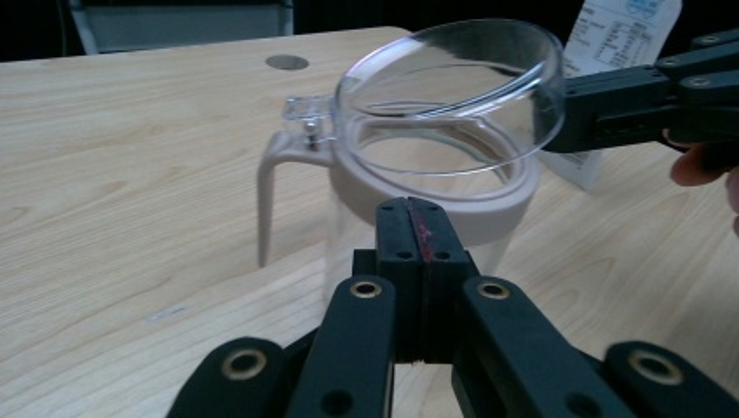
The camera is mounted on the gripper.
(1) Need the farther of the whitish collar at pixel (487, 209) and point (53, 289) from the camera.
Solution: Point (53, 289)
(2) For this image, is the camera closer to point (157, 218) or not, when compared with point (558, 117)?
Solution: No
(3) the depth at point (176, 197)? [inches]
Solution: 9.5 in
